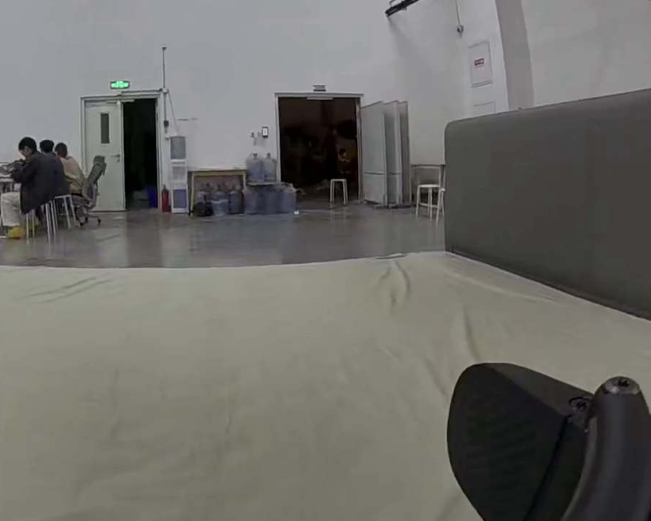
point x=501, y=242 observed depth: 4 ft
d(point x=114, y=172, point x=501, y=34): 26 ft
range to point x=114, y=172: 21 ft
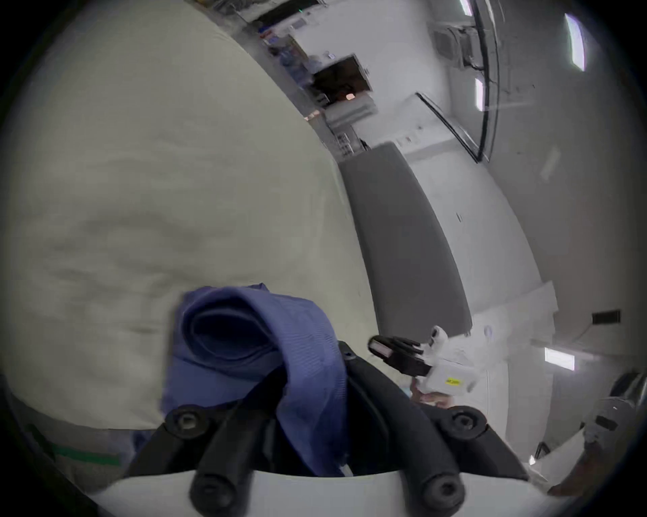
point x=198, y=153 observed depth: 1 ft
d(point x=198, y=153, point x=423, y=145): 29 ft
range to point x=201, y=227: 1 ft
